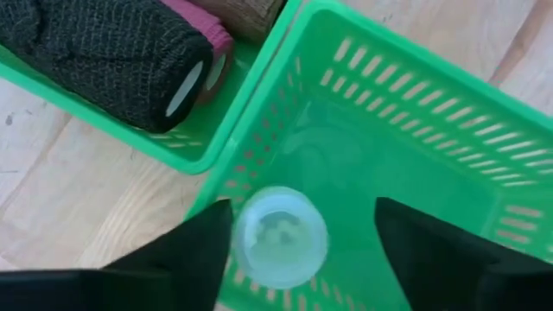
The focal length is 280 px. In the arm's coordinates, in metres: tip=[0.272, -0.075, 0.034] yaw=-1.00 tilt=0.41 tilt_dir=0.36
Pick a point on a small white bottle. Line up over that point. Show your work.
Small white bottle: at (280, 238)
Going straight down, the gripper lands at: (304, 207)
Offset right in the picture ≈ -0.010 m
Offset up in the picture ≈ -0.009 m
Picture right, in the arm's axes = (cos(yaw), sin(yaw)) = (cos(-1.00), sin(-1.00)) = (0.540, -0.841)
Picture up, in the arm's axes = (-sin(yaw), cos(yaw)) = (0.841, 0.540)
Move = offset right · picture right + offset up · picture up = -0.010 · (0.540, -0.841) + (-0.009) · (0.841, 0.540) = (-0.013, 0.004) m
Target = tip + move = (0.272, -0.075) + (-0.013, 0.004) = (0.259, -0.071) m
Length of the move = √((-0.013)² + 0.004²) = 0.014 m
Lined up before the move (within 0.02 m)? 0.014 < 0.02, so yes
